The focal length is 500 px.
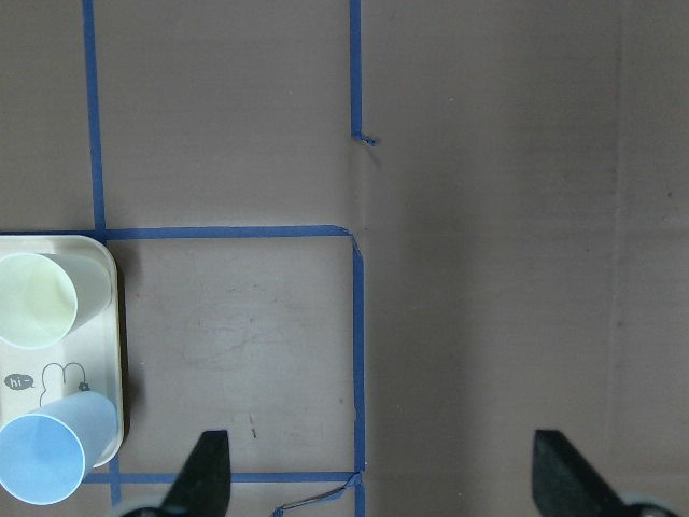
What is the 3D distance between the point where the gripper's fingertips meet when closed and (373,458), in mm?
352

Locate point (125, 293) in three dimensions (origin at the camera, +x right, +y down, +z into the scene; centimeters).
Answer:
(-21.1, 3.1, 47.5)

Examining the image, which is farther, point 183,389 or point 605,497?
point 183,389

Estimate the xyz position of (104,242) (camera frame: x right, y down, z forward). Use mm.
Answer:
(-229, -17, 471)

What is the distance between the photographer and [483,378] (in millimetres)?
477

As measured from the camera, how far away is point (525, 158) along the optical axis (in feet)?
1.499

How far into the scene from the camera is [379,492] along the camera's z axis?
488 mm

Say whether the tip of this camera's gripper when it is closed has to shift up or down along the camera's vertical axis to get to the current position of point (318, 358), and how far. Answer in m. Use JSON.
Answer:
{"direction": "down", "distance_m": 0.036}

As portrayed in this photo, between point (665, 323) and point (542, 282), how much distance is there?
12.5 cm

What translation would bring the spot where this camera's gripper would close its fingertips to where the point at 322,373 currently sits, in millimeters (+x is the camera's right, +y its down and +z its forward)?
(-36, 50, 318)

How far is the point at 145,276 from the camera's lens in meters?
0.473

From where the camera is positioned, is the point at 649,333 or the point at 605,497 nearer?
the point at 605,497

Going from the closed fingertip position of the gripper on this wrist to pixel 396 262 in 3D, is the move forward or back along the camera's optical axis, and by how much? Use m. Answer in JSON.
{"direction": "forward", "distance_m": 0.307}

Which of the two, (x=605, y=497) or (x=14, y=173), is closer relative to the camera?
(x=605, y=497)

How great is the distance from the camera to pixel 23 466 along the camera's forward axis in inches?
16.74

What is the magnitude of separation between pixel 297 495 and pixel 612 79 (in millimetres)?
490

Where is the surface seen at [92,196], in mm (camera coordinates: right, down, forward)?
(-238, -60, 466)

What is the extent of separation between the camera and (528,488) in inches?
19.14

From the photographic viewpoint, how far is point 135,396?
1.590 feet

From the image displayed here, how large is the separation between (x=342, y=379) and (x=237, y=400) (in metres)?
0.104

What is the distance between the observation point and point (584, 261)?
1.526 feet

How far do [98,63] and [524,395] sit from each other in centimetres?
50.3

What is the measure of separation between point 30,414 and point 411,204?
1.202 feet

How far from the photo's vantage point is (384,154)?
1.502ft

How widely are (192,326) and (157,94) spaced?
0.713ft
